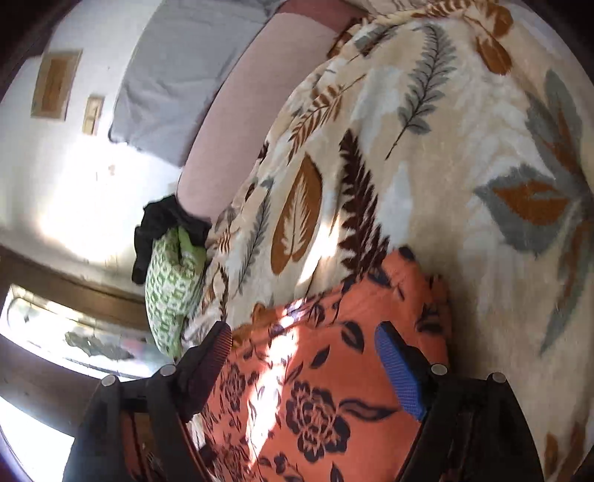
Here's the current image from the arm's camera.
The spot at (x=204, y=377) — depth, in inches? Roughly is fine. 3 inches.
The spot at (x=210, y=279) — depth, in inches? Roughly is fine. 23 inches.
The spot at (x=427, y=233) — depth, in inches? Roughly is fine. 5 inches.
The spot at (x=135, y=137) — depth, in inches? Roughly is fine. 20 inches.
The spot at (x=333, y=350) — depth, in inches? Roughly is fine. 6 inches.
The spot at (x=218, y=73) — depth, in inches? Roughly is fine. 16 inches.
